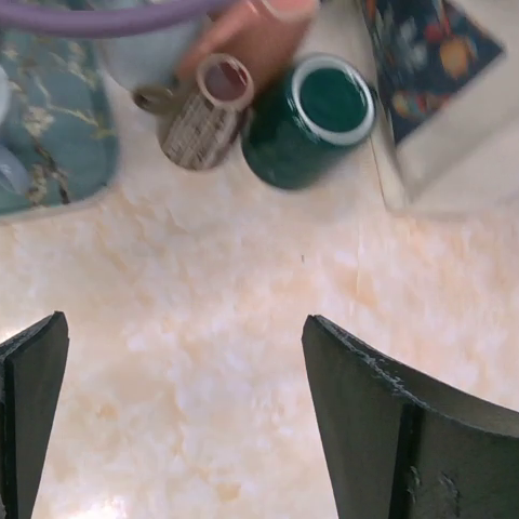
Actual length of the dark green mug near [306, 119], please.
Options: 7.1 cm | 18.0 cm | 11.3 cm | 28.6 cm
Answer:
11.3 cm
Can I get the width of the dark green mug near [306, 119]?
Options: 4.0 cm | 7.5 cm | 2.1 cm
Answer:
7.5 cm
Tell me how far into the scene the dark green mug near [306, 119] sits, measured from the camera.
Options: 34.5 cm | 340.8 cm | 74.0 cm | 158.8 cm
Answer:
34.5 cm
